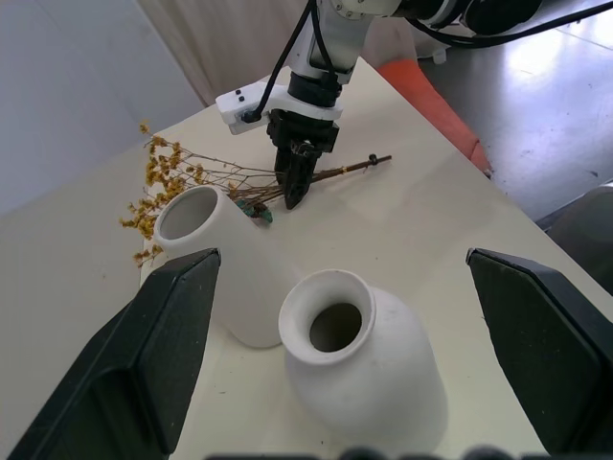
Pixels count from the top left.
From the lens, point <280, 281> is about 30 centimetres away.
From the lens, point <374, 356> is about 17 centimetres away.
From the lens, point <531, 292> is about 8 centimetres away.
